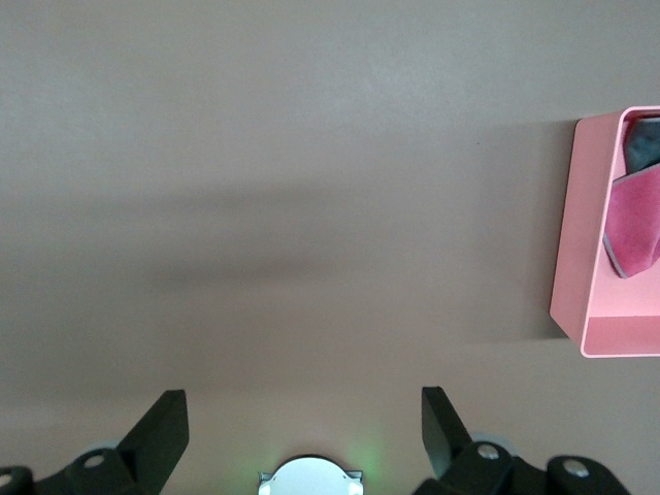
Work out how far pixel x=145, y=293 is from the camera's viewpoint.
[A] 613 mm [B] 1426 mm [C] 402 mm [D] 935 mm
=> [A] 613 mm
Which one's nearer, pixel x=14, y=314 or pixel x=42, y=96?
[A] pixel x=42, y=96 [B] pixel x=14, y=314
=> [A] pixel x=42, y=96
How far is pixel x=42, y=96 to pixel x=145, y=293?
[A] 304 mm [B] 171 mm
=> [A] 304 mm
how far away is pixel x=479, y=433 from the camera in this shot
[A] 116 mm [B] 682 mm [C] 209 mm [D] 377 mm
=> [B] 682 mm
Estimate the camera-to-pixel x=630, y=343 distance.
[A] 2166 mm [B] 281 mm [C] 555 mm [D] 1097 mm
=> [C] 555 mm
